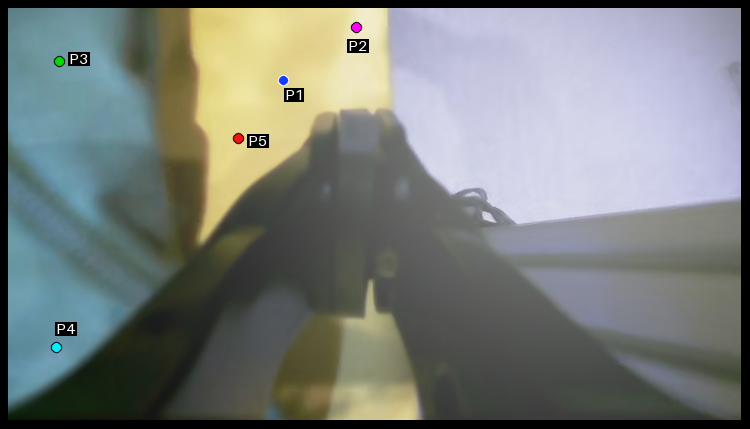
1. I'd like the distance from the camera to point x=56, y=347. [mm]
124 mm
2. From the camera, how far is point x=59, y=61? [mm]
136 mm
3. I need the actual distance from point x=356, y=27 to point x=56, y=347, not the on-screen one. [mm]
137 mm
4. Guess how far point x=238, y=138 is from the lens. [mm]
154 mm
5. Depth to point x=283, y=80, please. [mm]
160 mm
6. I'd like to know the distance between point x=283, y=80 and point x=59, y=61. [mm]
68 mm
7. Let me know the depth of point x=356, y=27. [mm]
170 mm
